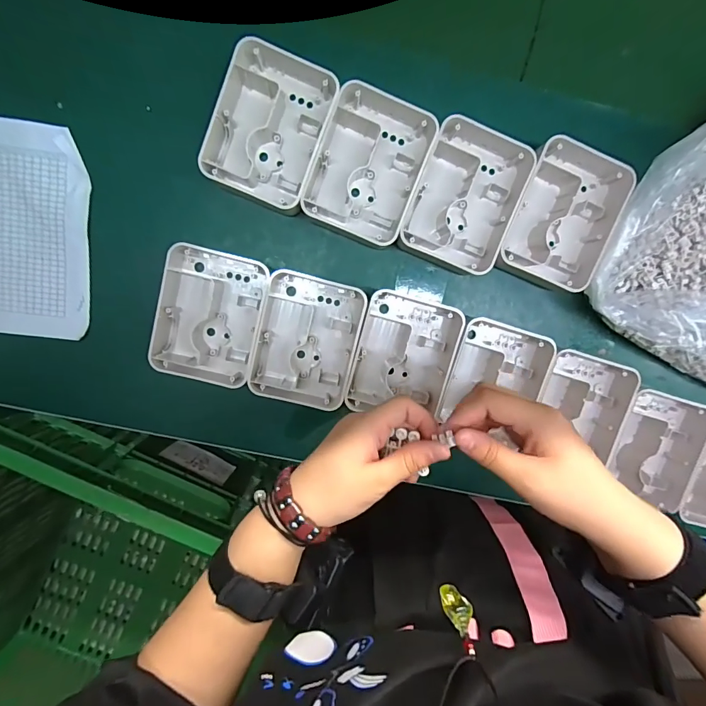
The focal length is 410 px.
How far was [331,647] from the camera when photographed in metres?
0.249

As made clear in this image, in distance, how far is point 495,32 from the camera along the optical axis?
430mm

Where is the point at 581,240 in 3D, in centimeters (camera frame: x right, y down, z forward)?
(24.2, -12.0, 43.0)

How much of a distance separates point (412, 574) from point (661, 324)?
0.329m

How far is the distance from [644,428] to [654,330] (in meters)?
0.128

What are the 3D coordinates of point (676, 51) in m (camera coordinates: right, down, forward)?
(0.337, -0.313, 0.423)

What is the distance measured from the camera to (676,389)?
0.471 meters

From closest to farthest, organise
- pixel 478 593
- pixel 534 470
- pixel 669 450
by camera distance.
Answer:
1. pixel 534 470
2. pixel 478 593
3. pixel 669 450

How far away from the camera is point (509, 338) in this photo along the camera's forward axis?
1.460 feet

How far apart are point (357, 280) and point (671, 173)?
0.288 metres

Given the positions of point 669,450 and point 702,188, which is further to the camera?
point 669,450

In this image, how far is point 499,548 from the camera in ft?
1.211

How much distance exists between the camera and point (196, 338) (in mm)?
425

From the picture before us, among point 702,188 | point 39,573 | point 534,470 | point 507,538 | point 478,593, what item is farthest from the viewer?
point 39,573

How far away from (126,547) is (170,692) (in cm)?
68.5

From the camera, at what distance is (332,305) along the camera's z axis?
434 millimetres

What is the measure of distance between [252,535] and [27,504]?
0.572m

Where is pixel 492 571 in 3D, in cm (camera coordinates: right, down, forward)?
(11.9, 18.6, 34.6)

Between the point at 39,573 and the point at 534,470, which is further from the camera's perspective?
the point at 39,573

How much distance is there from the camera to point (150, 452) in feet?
1.635

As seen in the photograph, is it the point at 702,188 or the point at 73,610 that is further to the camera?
the point at 73,610

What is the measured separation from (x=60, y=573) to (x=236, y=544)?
796 millimetres

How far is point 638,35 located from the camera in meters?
0.418
